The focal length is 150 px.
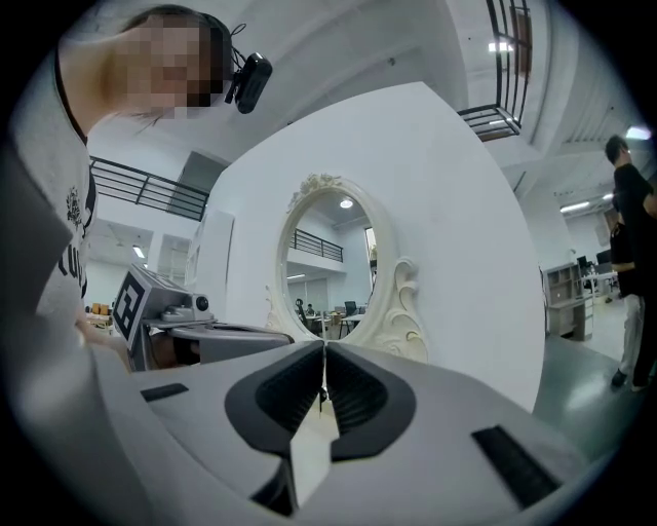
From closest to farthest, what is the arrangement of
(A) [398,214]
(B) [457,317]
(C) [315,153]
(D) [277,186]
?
(B) [457,317], (A) [398,214], (C) [315,153], (D) [277,186]

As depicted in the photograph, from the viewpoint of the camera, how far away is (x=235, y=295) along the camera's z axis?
3.144 feet

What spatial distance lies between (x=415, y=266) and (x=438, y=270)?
2.33 inches

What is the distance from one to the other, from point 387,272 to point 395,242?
86 millimetres

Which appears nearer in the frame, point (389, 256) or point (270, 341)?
point (270, 341)

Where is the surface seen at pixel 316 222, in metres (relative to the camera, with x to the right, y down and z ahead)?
(-0.056, -0.169, 0.637)

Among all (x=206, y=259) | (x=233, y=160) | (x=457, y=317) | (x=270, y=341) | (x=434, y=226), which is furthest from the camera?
(x=233, y=160)

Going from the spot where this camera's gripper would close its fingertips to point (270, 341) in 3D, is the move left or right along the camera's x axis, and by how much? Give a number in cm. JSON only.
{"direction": "left", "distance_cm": 3.7}

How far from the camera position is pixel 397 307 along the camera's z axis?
34.9 centimetres

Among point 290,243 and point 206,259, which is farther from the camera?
point 206,259

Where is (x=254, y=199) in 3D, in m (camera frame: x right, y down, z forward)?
(-0.560, -0.465, 1.034)

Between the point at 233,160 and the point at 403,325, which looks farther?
the point at 233,160

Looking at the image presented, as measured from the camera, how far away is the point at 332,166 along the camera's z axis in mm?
607

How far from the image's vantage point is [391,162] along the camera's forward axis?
0.449m

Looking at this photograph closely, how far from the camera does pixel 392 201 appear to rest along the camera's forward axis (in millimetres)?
429

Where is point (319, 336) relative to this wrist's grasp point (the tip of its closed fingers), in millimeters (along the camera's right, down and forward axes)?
(-29, 199, 396)

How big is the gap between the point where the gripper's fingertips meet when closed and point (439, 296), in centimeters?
34.4

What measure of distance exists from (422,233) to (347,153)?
1.519ft

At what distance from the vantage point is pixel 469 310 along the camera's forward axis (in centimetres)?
27.4

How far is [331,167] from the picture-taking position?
610 mm

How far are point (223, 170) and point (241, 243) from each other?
3773 millimetres

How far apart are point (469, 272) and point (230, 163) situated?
4697 millimetres

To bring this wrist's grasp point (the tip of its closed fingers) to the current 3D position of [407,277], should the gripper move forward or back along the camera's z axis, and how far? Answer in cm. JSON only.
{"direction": "forward", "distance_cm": 24.5}

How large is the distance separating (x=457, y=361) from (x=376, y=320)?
0.223 m

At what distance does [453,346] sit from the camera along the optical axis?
278mm

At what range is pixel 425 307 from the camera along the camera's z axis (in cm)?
33.5

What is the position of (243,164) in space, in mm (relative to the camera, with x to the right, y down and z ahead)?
(-984, -1118, 1468)
